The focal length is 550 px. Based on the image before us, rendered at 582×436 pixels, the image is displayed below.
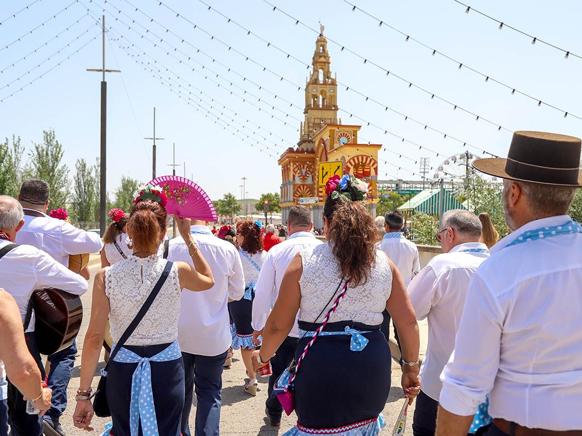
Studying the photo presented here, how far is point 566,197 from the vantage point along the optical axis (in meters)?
2.10

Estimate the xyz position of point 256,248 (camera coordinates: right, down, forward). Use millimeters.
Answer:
(-457, 408, 7249)

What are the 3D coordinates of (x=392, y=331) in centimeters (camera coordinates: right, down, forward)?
(171, 191, 924)

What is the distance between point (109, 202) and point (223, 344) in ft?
200

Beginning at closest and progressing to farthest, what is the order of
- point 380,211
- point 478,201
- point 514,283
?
point 514,283
point 478,201
point 380,211

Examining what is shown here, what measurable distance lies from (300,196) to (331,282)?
43.1 m

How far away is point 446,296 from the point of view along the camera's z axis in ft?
11.6

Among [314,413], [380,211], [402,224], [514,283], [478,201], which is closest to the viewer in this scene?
[514,283]

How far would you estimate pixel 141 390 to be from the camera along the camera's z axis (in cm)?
317

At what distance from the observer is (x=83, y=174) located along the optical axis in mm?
45381

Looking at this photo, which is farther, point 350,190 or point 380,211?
point 380,211

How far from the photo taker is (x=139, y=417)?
3180 millimetres

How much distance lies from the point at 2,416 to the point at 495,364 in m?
2.31

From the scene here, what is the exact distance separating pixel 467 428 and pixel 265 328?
4.70 feet

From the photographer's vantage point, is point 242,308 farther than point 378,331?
Yes

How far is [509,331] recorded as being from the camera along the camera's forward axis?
196 cm

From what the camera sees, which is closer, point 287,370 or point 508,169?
point 508,169

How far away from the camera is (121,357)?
322cm

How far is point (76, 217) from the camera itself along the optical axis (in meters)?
43.8

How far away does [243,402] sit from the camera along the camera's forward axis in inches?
236

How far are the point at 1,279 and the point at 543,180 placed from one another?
338 centimetres

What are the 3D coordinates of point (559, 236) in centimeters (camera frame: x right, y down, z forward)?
(99, 7, 202)

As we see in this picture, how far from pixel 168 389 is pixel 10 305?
3.61 ft
